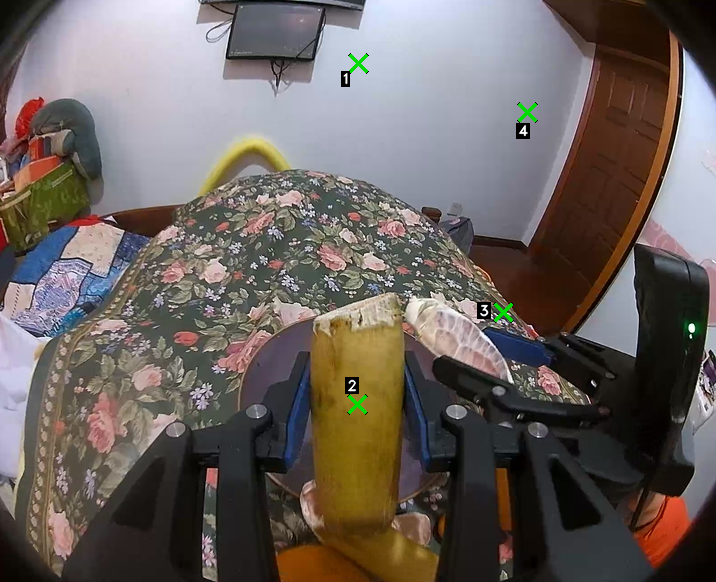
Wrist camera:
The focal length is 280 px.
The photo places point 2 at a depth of 9 centimetres.
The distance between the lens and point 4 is 129 centimetres.
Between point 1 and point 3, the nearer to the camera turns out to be point 3.
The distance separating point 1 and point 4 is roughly 117 centimetres.
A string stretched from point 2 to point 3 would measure 41 centimetres.
